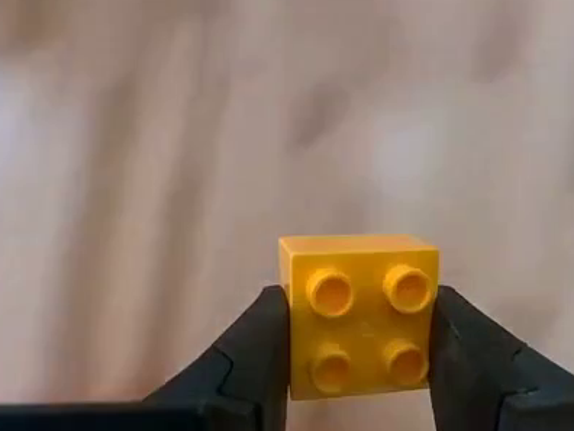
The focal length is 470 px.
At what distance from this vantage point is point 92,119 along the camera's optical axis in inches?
12.36

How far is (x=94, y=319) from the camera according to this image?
29.5 cm

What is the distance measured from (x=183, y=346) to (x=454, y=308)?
0.735 ft

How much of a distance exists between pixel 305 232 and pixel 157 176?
0.101 metres

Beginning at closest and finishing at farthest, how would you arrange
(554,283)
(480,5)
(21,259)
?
(554,283) < (480,5) < (21,259)

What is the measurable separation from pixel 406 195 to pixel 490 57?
3.77 inches

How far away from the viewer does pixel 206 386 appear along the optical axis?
0.063 meters

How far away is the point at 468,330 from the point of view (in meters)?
0.080

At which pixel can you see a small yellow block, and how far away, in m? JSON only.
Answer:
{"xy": [361, 315], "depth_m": 0.092}

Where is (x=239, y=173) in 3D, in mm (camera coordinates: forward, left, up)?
(291, 29, 26)

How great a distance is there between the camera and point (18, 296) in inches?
12.05

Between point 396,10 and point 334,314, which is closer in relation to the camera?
point 334,314

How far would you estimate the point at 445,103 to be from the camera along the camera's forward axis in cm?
27.5

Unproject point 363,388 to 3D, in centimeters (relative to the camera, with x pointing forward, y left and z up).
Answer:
(9.4, -1.6, -3.5)

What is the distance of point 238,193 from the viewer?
0.290 metres

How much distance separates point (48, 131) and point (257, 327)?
0.290 metres

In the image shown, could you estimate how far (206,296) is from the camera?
284mm

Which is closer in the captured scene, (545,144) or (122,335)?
(545,144)
